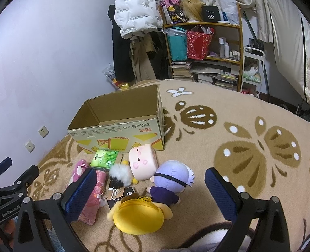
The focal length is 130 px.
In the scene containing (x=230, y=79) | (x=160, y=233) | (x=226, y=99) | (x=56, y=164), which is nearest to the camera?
(x=160, y=233)

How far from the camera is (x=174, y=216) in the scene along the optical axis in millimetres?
197

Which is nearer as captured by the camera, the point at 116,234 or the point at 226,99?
the point at 116,234

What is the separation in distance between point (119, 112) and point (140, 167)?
23.0 centimetres

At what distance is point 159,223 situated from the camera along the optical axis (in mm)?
168

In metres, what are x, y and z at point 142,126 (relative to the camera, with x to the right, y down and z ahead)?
(-0.026, 0.001, 0.257)

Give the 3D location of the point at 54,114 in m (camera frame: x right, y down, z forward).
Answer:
(-0.919, -0.116, 0.908)

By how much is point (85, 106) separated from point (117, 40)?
0.94m

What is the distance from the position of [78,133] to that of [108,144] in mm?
83

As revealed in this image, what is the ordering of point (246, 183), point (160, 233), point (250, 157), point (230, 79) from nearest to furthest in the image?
point (160, 233), point (246, 183), point (250, 157), point (230, 79)

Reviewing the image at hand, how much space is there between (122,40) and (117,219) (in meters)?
1.23

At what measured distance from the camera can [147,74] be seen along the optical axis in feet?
3.98

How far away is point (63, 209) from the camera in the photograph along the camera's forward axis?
4.9cm

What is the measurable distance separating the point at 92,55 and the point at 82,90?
1.213 feet

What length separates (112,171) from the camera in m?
0.25

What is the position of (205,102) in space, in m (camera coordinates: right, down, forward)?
(0.183, -0.087, 0.431)

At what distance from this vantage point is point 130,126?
0.844ft

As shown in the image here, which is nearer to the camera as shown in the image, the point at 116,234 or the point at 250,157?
the point at 116,234

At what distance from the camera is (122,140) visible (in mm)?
295

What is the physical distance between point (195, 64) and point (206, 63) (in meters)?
0.12

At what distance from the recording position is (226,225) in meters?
0.15

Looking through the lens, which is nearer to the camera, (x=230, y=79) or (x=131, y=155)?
(x=131, y=155)

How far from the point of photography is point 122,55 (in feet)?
3.38
